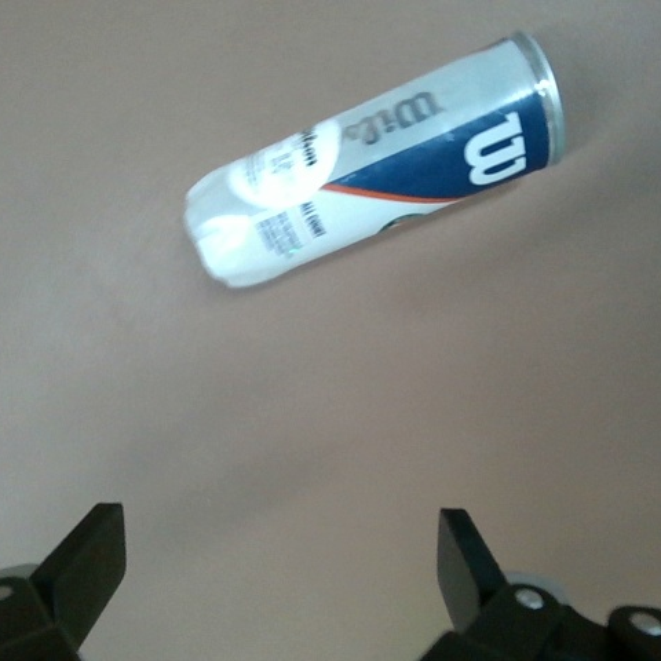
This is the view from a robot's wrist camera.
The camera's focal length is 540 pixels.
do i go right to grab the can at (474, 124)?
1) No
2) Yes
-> 2)
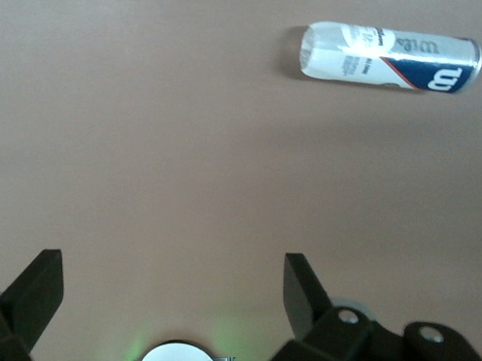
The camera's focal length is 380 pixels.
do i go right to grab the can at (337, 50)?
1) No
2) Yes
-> 2)
